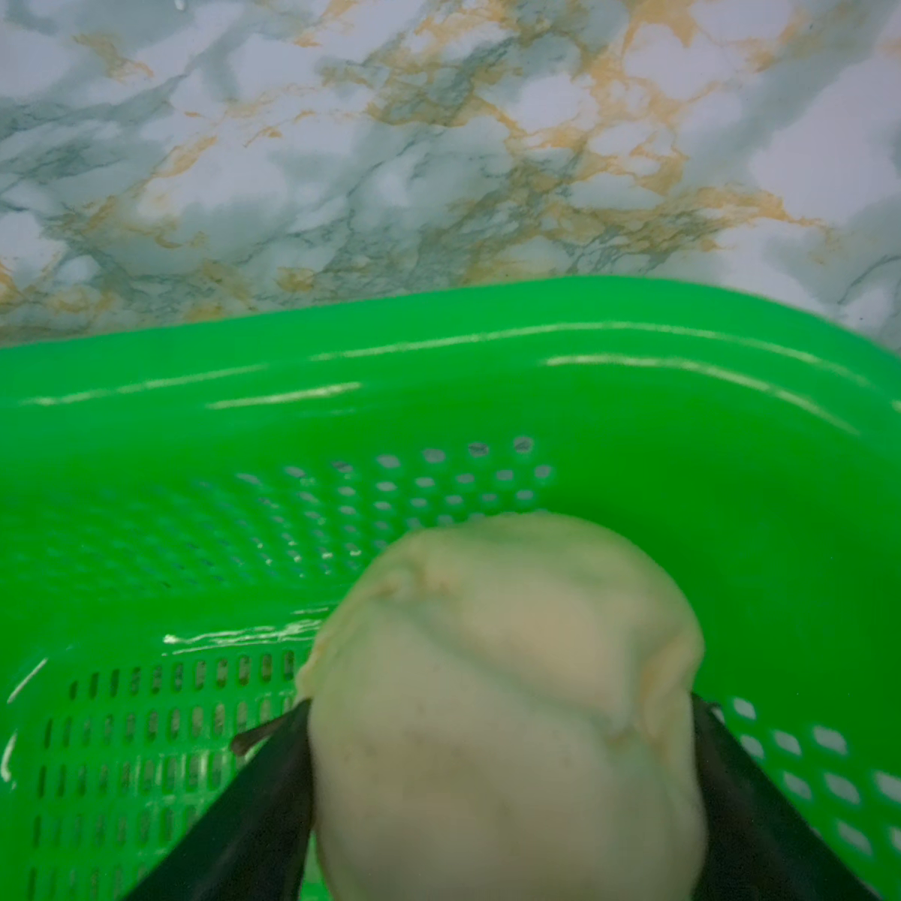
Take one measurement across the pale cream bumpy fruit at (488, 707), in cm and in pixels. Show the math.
True size: about 6.3 cm
Edges: (311, 707), (690, 707)
Apparent size = 690 - 311 = 379 px
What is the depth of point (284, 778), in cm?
7.4
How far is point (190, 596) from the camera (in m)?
0.14
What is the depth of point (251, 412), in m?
0.07
